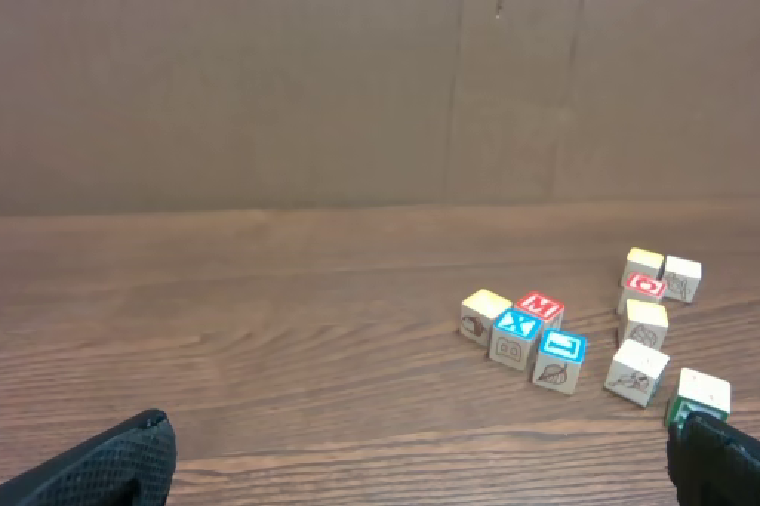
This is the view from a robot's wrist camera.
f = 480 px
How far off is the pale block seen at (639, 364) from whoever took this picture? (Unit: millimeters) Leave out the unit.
327
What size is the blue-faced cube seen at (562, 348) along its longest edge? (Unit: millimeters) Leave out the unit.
40
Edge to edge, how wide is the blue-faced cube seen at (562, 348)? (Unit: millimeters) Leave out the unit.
28
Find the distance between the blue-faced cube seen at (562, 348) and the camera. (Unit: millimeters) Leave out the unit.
337
